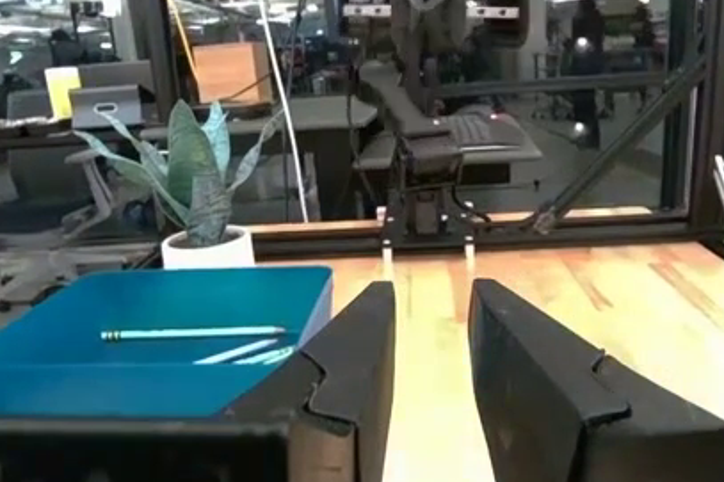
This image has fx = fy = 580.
Operator: L/R offset to the blue tray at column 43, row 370 from the tips? Use a full sentence.
Robot: For the fingers to line up with the blue tray, the hand should shift 9.8 inches to the left.
Operator: Vertically, in the tool's frame, how far is it from the tool tip's line to the blue tray? Use a full sentence.
Robot: The TCP, moving up or down in the tool frame to center on the blue tray, needs to go 7.5 inches down.
Operator: how far is the blue tray in front of gripper along the direction its pointing
Use a full sentence.
Robot: The blue tray lies ahead of the gripper tips, along the gripper axis, by 9.5 inches.
